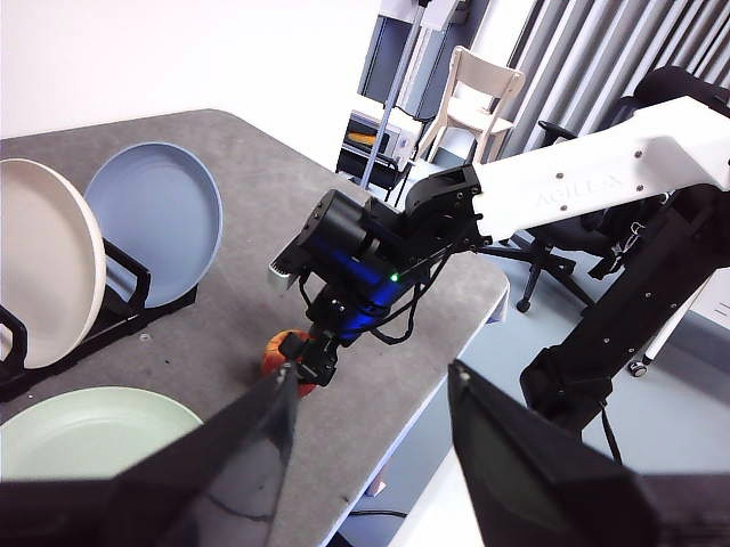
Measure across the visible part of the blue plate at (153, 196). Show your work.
Physical span ≈ 18.5 cm
Edges: (123, 150), (201, 277)
Span in pixels = √((201 - 123)² + (277 - 150)²) = 149 px
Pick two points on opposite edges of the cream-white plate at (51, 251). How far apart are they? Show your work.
Physical span ≈ 17.8 cm
Edges: (53, 171), (53, 362)
Span in pixels = 362 - 171 = 191 px
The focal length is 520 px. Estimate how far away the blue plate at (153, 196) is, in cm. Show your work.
Depth = focal length · physical span / span in pixels = 520 · 18.5 / 149 = 64.6 cm
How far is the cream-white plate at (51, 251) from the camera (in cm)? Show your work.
Depth = focal length · physical span / span in pixels = 520 · 17.8 / 191 = 48.5 cm
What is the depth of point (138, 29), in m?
0.937
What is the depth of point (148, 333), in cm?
60.9
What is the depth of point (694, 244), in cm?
47.7
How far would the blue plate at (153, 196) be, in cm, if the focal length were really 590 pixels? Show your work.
Depth = focal length · physical span / span in pixels = 590 · 18.5 / 149 = 73.3 cm
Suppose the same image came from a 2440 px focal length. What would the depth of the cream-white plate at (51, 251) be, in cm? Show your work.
Depth = focal length · physical span / span in pixels = 2440 · 17.8 / 191 = 227.4 cm
